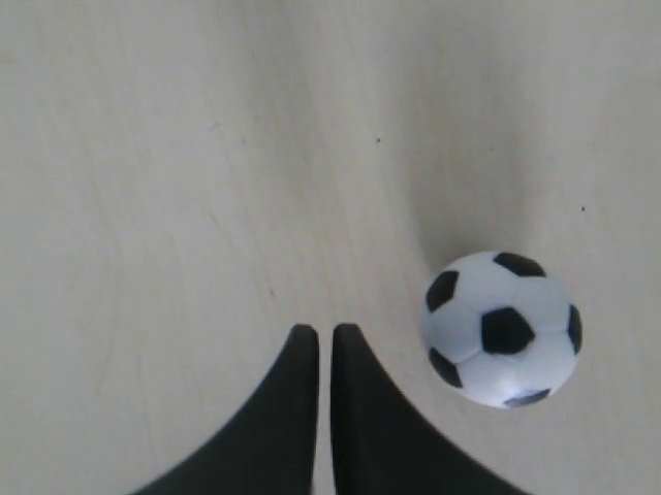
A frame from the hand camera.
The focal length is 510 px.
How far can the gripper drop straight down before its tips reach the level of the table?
2.1 cm.

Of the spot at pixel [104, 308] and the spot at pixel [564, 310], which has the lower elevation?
The spot at pixel [104, 308].

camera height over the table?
13.6 cm.

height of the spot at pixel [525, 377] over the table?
3.3 cm.

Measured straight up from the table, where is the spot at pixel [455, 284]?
2.4 cm.

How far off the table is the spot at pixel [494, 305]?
3.1 cm.

